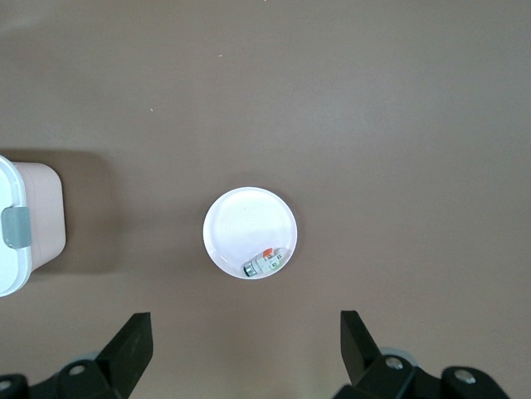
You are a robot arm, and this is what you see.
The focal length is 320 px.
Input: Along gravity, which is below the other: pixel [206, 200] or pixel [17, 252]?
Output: The one that's lower is pixel [206, 200].
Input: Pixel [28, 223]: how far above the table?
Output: Measured up from the table, pixel [28, 223] is at 141 mm.
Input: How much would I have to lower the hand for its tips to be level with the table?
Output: To bring its tips level with the table, the hand must descend 471 mm.
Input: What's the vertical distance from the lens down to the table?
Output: The camera is 625 mm above the table.
